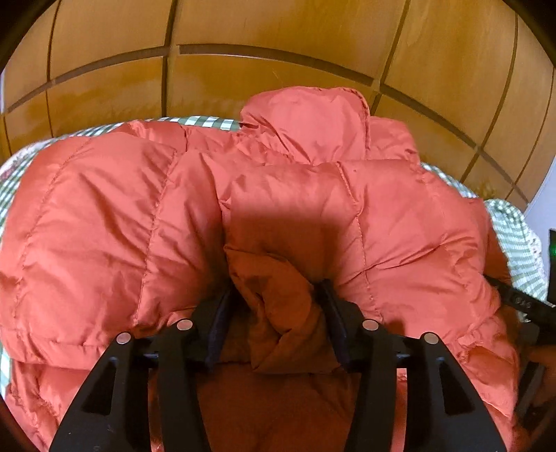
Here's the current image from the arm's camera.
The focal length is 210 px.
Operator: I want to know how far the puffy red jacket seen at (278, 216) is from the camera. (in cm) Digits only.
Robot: 11.4
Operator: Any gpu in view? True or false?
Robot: false
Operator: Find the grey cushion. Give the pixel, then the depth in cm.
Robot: not visible
